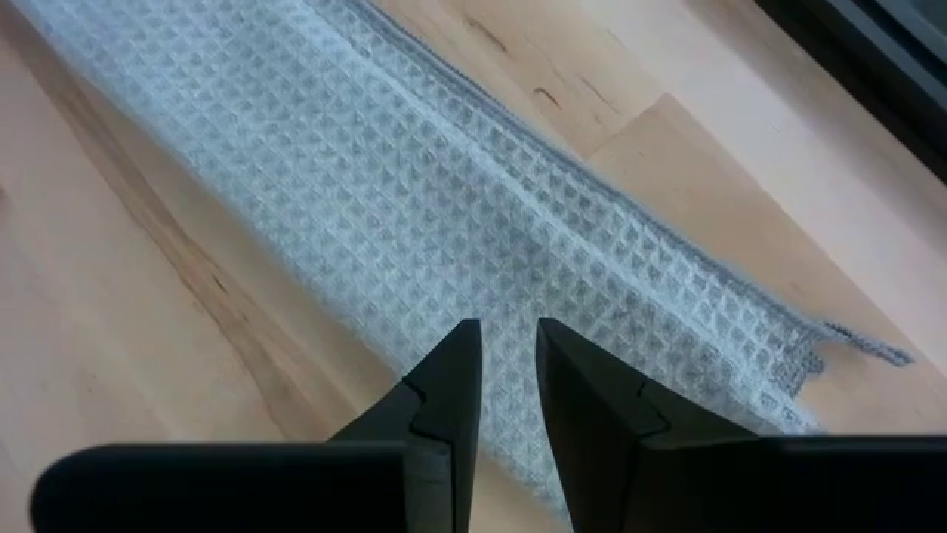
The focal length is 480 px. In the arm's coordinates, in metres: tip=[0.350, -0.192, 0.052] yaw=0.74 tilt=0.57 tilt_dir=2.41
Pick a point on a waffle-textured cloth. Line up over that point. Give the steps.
Waffle-textured cloth: at (425, 213)
Going straight down, the gripper lands at: (511, 353)
Error right in the picture ≈ -0.029 m
Error up in the picture ≈ 0.048 m
Picture right, in the arm's axes = (cos(yaw), sin(yaw)) = (cos(0.74), sin(0.74)) = (0.738, 0.674)
Picture up, in the arm's axes = (-sin(yaw), cos(yaw)) = (-0.674, 0.738)
Move = error right * picture right + error up * picture up = -0.029 * (0.738, 0.674) + 0.048 * (-0.674, 0.738) = (-0.054, 0.016) m
Target = tip + move = (0.350, -0.192) + (-0.054, 0.016) = (0.296, -0.176) m
Distance to move = sqrt((-0.054)^2 + 0.016^2) = 0.056 m
Already lined up (within 0.02 m)? 0.056 >= 0.02, so no
